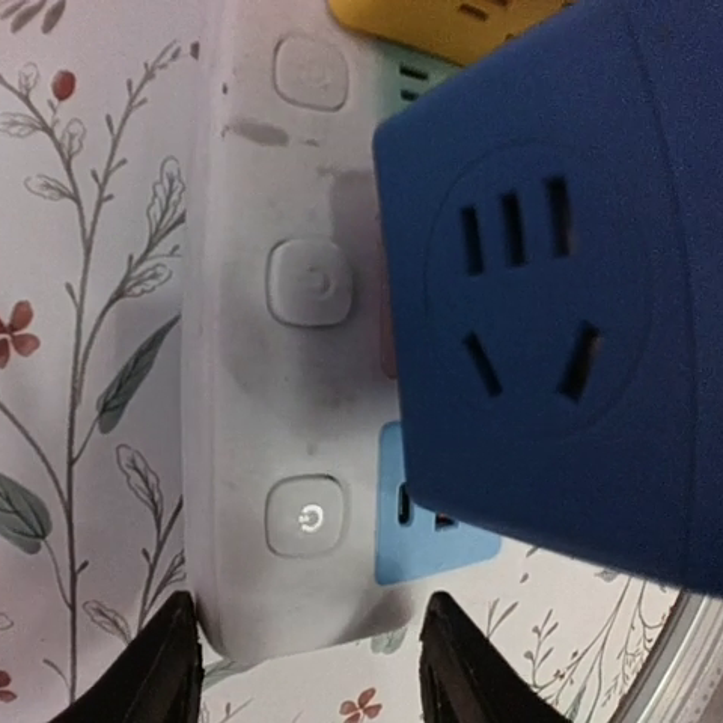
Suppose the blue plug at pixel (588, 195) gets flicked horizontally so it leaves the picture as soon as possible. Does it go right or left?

Right

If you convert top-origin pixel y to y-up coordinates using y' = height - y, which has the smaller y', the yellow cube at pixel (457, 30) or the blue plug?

The blue plug

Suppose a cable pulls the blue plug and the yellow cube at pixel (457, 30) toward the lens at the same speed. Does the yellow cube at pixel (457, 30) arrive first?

No

